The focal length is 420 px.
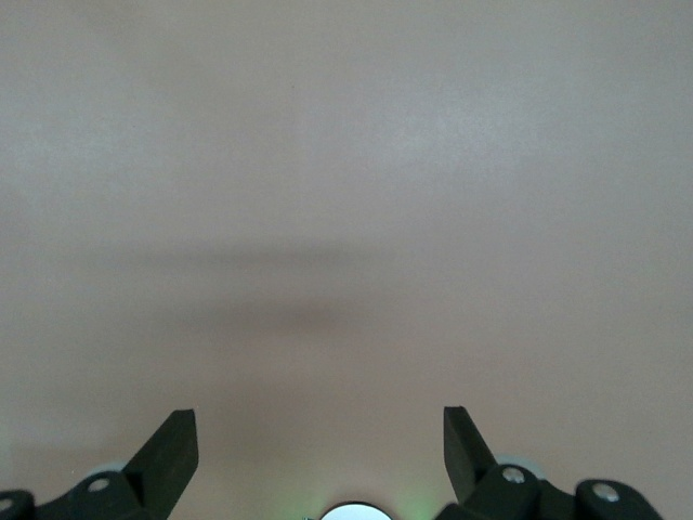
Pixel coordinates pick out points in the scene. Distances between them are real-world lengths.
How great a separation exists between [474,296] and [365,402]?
0.242m

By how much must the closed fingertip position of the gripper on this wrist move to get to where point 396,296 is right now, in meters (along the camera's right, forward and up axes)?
(0.083, 0.476, 0.007)

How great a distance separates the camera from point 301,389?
0.675 metres

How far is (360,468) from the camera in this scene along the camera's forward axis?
27.27 inches

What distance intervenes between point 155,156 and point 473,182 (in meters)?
0.469

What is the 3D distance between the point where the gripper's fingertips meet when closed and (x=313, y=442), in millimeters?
579

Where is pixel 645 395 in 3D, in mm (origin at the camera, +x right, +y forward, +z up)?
(459, 641, -208)

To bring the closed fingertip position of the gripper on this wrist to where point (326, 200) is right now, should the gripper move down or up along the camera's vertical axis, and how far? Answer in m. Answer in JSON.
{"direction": "up", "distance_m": 0.149}

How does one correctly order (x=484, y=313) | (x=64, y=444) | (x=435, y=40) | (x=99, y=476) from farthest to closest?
1. (x=64, y=444)
2. (x=484, y=313)
3. (x=435, y=40)
4. (x=99, y=476)

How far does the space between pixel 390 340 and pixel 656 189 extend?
43.9 cm

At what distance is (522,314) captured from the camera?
2.078 ft

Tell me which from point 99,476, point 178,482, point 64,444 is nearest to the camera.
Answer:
point 99,476

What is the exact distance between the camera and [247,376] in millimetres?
676

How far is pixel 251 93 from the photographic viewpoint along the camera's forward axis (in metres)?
0.596

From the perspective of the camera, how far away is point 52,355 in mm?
685

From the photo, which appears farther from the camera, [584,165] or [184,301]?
[184,301]

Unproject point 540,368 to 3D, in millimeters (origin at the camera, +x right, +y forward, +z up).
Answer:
(297, 647, -166)

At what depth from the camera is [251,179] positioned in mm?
618

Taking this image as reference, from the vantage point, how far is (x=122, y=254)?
64.8 centimetres

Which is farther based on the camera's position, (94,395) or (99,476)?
(94,395)

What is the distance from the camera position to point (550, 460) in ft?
2.204

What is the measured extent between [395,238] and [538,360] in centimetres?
29.2

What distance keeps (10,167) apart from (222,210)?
33.5cm

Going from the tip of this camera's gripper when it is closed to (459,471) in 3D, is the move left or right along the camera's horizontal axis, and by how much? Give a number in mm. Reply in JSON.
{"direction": "right", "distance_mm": 45}

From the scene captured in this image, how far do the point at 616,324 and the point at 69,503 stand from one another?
706 mm

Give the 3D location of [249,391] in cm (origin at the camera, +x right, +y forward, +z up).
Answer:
(-16.2, 68.0, -21.1)

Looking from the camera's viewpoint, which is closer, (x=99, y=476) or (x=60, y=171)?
(x=99, y=476)
